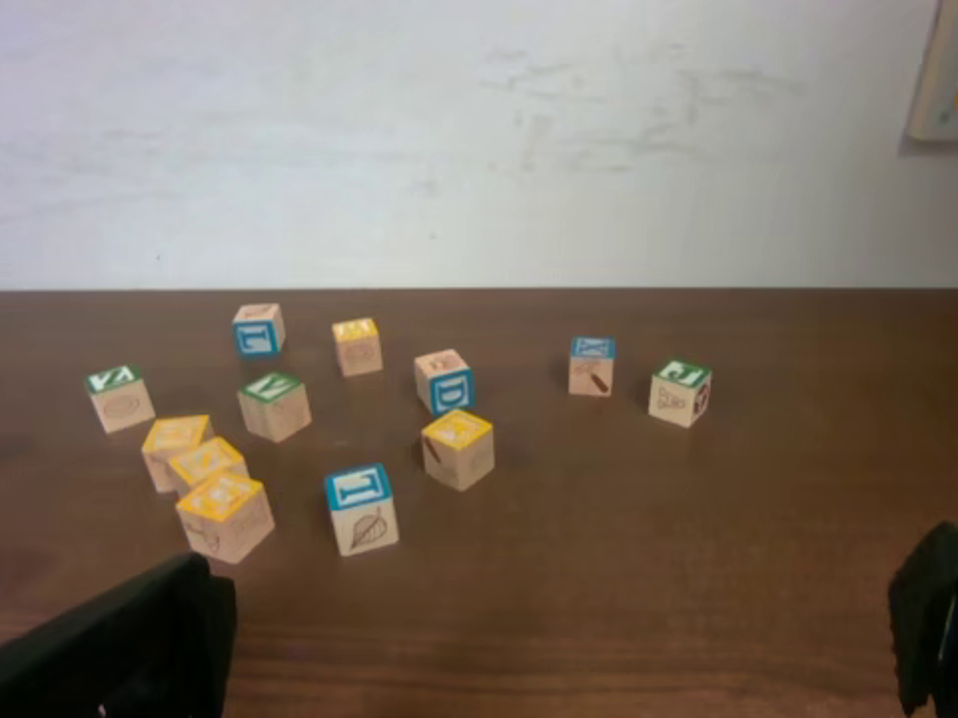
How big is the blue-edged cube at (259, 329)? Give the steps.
Physical span ≈ 3.9 cm
Edge pixels: (259, 306), (259, 356)
Apparent span = 356 - 306 = 50 px
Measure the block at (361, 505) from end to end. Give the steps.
Physical span ≈ 4.3 cm
Edge pixels: (352, 468), (372, 549)
Apparent span = √((372 - 352)² + (549 - 468)²) = 83 px
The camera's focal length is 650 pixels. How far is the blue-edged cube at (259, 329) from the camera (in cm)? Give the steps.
Distance = focal length × physical span / apparent span = 650 × 3.9 / 50 = 50.7 cm
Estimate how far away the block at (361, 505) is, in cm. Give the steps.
Distance = focal length × physical span / apparent span = 650 × 4.3 / 83 = 33.7 cm
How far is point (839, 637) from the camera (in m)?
0.286
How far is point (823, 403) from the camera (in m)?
0.450
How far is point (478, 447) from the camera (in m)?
0.369
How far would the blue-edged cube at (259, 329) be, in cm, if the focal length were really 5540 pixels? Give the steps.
Distance = focal length × physical span / apparent span = 5540 × 3.9 / 50 = 432.1 cm
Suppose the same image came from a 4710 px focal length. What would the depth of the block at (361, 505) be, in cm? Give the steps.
Distance = focal length × physical span / apparent span = 4710 × 4.3 / 83 = 244.0 cm
